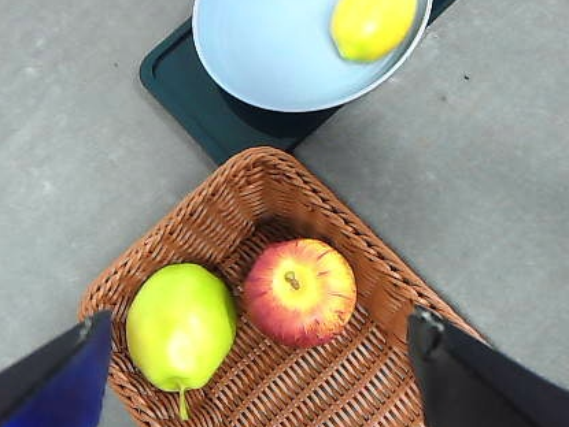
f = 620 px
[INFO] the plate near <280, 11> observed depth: 21.8 inches
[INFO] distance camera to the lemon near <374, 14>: 19.2 inches
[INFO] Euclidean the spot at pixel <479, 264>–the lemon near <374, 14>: 8.2 inches
